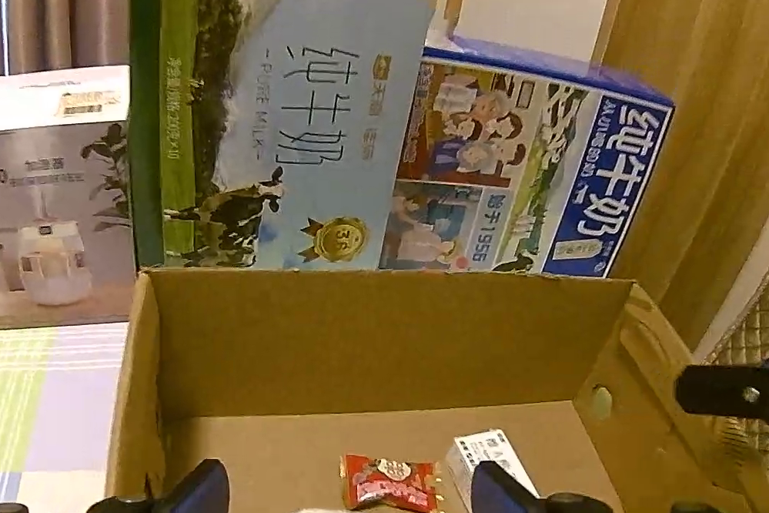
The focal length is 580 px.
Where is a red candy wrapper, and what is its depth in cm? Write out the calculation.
Location: (391, 481)
Edge pixels: (343, 481), (436, 488)
Apparent size = √((436 - 343)² + (488 - 481)²) = 93 px
Actual size ≈ 6.3 cm
Distance = focal length · actual size / apparent size = 580 · 6.3 / 93 = 39.3 cm
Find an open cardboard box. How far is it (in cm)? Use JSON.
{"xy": [367, 286], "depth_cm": 33.8}
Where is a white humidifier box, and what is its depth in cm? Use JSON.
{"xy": [48, 196], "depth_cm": 36.1}
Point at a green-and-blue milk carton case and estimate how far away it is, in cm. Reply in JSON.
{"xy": [273, 126], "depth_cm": 37.9}
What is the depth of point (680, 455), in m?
0.33
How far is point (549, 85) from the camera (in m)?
0.44
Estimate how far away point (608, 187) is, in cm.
51.9
